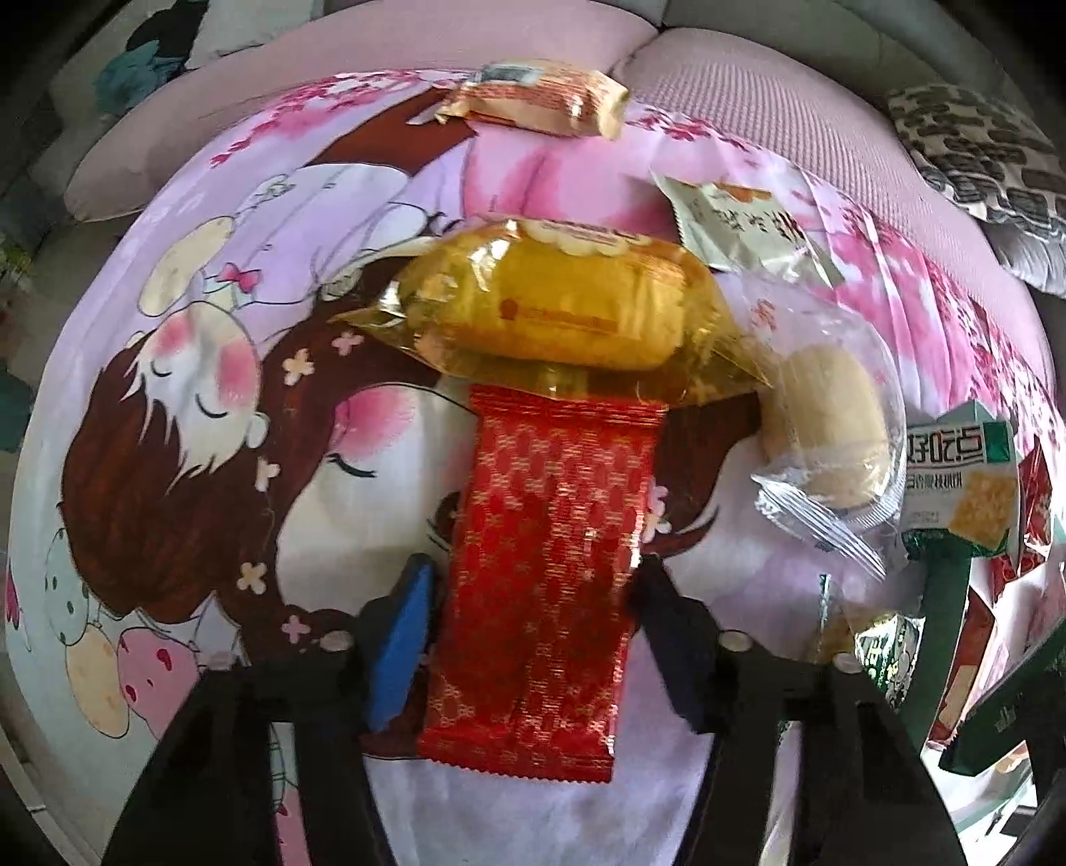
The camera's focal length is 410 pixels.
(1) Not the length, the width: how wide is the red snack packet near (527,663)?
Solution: 46 mm
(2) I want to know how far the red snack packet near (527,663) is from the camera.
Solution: 95 mm
